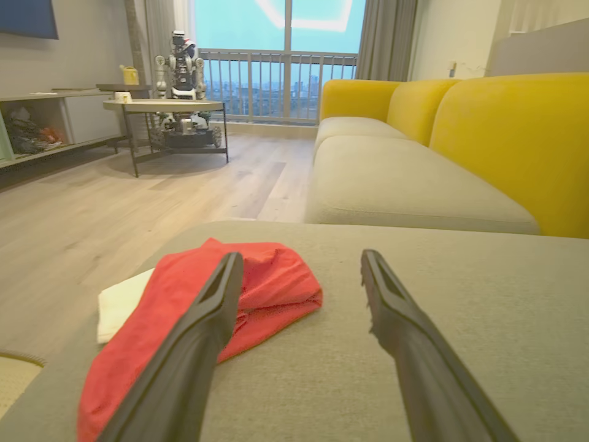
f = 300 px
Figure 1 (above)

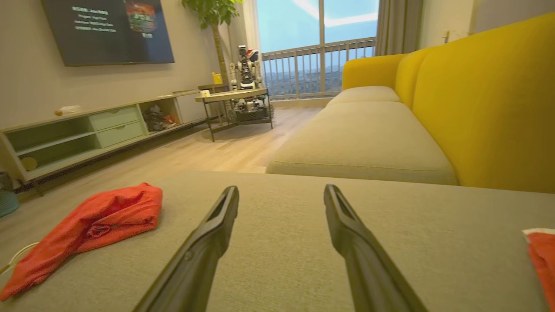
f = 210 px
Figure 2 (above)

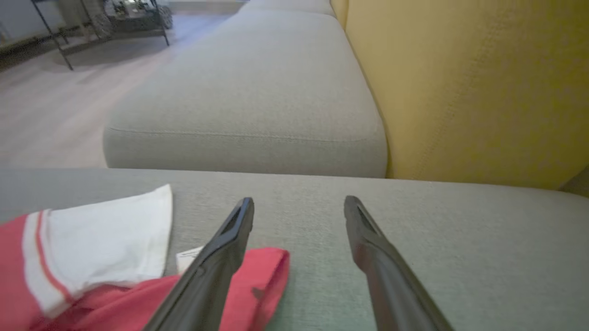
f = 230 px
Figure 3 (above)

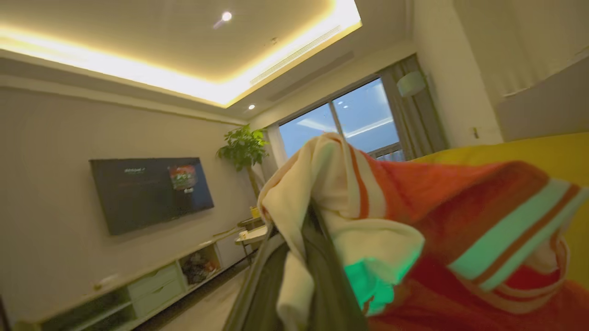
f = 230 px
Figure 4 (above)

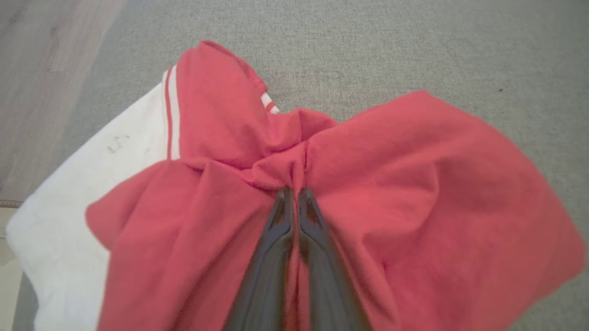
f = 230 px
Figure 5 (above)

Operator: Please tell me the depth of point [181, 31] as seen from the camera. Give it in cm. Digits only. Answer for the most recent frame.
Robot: 17.9
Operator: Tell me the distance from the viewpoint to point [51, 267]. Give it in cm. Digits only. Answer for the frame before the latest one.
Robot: 146.1
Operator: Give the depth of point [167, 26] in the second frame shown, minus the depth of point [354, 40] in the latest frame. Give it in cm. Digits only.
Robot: 228.8
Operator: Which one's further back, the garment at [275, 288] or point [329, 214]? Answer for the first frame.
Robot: point [329, 214]
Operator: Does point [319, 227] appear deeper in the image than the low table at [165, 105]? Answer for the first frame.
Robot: No.
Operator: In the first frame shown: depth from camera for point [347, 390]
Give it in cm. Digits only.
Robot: 24.5
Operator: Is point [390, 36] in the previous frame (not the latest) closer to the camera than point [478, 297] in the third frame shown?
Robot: No.
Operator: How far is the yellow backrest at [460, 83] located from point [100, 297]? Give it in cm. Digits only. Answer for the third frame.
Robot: 40.4
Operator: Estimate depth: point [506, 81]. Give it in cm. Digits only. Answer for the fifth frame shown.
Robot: 13.9
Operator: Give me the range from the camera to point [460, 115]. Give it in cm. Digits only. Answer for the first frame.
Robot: 117.4
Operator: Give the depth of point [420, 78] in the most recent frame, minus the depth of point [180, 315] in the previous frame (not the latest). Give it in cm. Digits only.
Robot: -192.3
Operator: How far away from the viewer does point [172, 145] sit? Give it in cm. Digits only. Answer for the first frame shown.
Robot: 252.9
